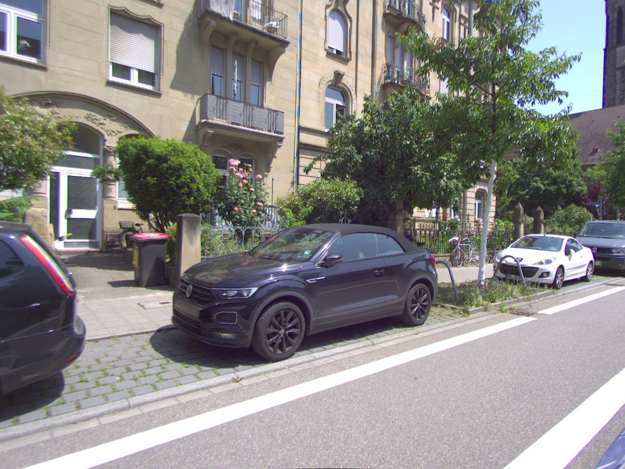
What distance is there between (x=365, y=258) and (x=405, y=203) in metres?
8.78

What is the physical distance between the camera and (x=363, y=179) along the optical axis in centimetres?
1184

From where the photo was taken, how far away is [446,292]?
8.66 metres

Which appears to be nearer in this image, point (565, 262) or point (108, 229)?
point (565, 262)

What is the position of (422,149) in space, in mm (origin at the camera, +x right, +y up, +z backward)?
(2939, 2182, -10162)

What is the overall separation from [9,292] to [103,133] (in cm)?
1104

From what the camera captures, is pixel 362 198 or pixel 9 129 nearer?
pixel 9 129

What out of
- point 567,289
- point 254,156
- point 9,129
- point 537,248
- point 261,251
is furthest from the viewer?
point 254,156

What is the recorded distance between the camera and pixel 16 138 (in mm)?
6720

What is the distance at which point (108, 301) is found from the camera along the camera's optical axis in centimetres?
698

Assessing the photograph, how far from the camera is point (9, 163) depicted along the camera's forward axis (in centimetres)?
655

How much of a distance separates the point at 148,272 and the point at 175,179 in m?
2.54

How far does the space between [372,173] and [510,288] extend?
19.2ft

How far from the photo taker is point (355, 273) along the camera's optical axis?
511cm

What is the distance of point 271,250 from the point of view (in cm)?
563

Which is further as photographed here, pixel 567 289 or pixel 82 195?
pixel 82 195

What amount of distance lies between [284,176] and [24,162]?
10.5 meters

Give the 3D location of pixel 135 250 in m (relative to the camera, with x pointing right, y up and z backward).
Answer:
(-3.71, -0.33, -8.36)

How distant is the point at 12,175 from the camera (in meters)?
7.32

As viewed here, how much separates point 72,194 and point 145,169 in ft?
13.4

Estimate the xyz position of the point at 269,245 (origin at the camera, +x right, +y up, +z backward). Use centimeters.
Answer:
(-63, -15, -578)

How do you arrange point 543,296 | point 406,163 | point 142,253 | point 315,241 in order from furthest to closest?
point 406,163
point 543,296
point 142,253
point 315,241

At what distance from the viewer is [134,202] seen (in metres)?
10.2
